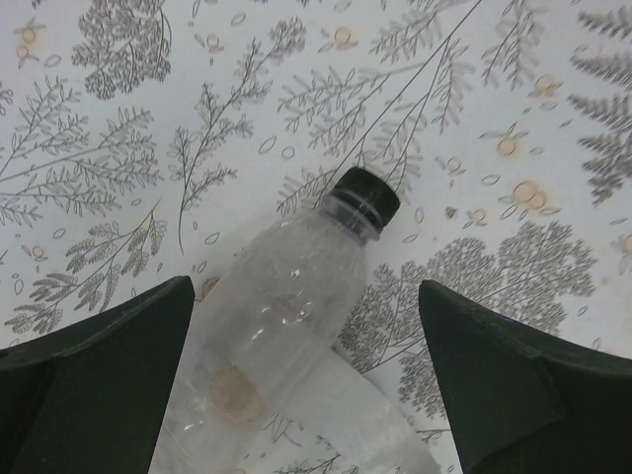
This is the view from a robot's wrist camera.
Measured from the camera, point column 261, row 167 is 19.7 centimeters away.
The picture puts point column 42, row 214 at a depth of 20.8 centimeters.
Point column 146, row 57 has a depth from the camera of 19.5 centimeters.
